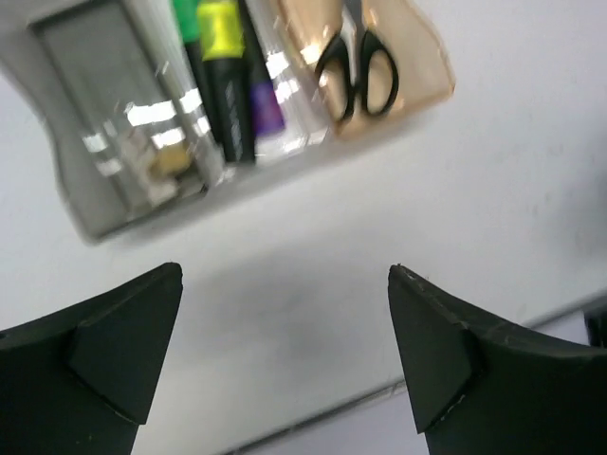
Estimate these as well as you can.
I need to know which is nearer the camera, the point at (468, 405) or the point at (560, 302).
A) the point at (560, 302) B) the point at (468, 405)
B
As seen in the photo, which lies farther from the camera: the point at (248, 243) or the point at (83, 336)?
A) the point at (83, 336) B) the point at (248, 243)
B
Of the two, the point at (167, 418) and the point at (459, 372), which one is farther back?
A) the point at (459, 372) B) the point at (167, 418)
B
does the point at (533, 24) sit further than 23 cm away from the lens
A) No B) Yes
B
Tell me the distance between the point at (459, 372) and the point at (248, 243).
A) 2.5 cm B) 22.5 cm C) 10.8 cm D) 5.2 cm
B
